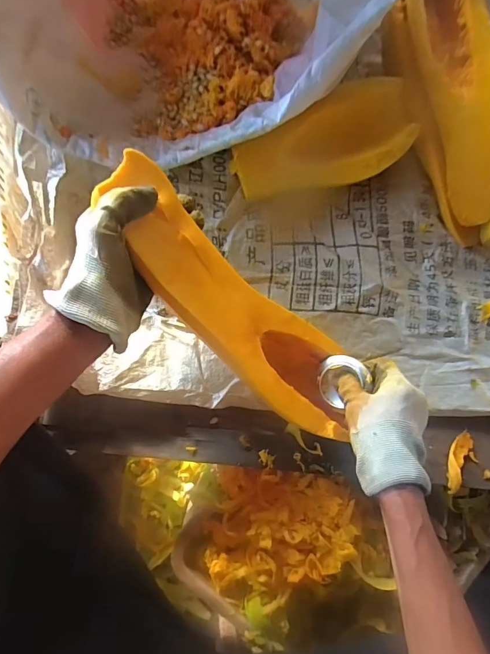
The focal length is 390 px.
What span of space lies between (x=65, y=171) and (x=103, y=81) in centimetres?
10.3

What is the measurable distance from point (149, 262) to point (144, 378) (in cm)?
13.5

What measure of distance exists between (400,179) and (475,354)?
241 mm

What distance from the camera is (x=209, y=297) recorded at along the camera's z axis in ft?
1.200

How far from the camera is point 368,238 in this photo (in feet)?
1.608

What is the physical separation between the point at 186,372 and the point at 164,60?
35.8 centimetres

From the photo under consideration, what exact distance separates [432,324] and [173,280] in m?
0.326

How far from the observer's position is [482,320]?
1.590 ft

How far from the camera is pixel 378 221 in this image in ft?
1.639

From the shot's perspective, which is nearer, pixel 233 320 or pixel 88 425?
pixel 233 320

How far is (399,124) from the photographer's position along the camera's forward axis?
46.6cm

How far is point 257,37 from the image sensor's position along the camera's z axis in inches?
18.76

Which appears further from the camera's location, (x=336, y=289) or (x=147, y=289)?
(x=336, y=289)

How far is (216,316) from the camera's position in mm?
368

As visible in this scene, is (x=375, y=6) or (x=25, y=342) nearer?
(x=25, y=342)

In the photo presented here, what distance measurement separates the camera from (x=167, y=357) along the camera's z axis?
1.444ft

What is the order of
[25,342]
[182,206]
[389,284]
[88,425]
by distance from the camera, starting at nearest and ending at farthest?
[25,342] → [182,206] → [88,425] → [389,284]

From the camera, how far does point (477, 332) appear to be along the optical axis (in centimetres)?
48.4

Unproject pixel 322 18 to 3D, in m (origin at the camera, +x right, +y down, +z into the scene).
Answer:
(0.076, -0.287, 0.410)

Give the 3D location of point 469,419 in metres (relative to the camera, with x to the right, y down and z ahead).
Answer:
(0.281, 0.118, 0.461)

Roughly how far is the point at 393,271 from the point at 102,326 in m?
0.346

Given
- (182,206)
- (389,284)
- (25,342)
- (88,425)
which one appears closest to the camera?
(25,342)

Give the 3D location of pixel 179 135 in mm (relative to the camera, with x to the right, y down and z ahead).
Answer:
(-71, -207, 474)
